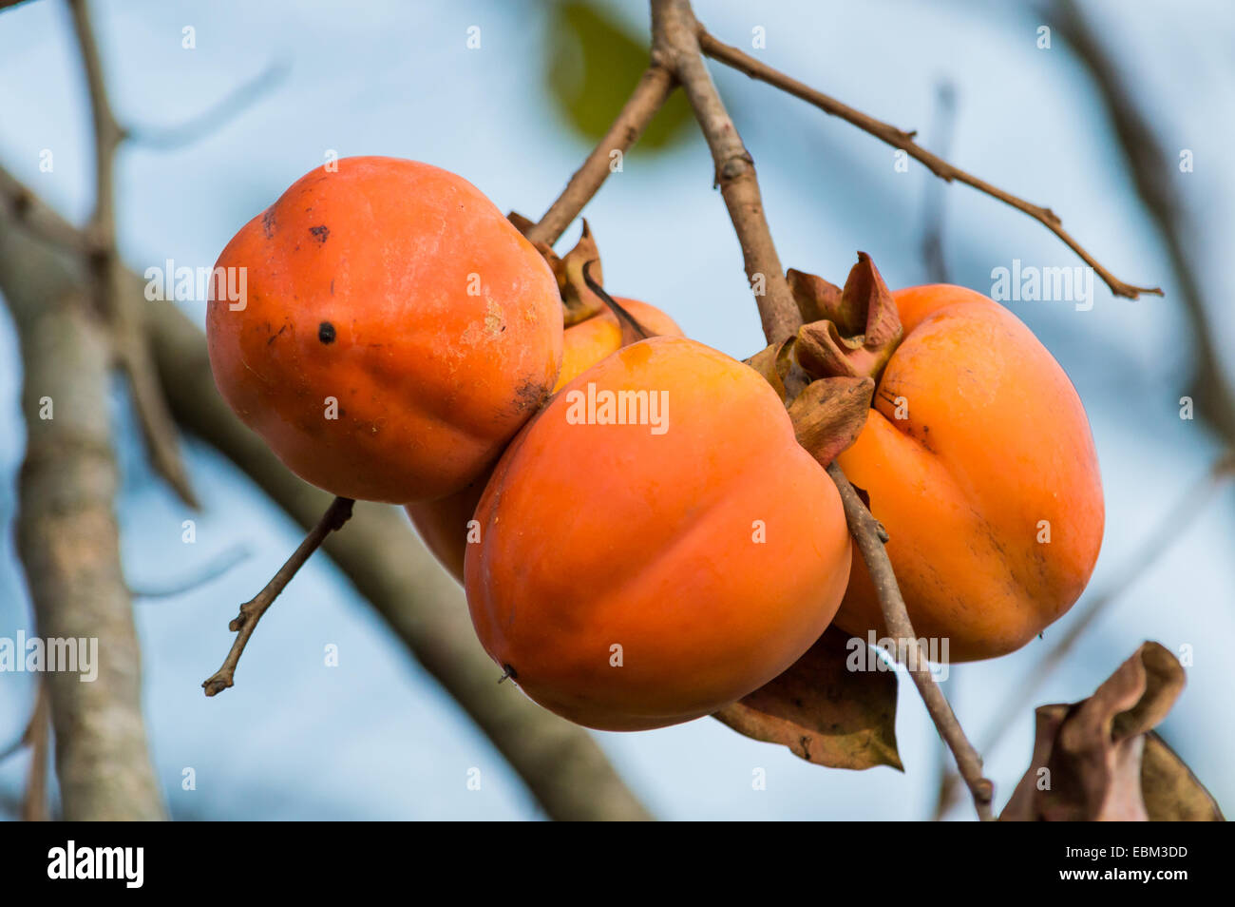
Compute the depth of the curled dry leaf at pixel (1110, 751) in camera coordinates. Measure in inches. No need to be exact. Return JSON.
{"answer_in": 13}
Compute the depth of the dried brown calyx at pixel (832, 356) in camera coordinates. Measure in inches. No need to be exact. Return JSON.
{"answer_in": 16}
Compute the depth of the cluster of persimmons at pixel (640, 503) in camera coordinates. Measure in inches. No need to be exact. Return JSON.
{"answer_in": 14}
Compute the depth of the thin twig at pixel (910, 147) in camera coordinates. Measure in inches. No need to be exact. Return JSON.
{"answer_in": 18}
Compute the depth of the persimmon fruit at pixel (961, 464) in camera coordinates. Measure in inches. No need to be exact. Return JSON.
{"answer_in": 16}
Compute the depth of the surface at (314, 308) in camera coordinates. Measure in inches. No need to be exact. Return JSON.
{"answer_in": 14}
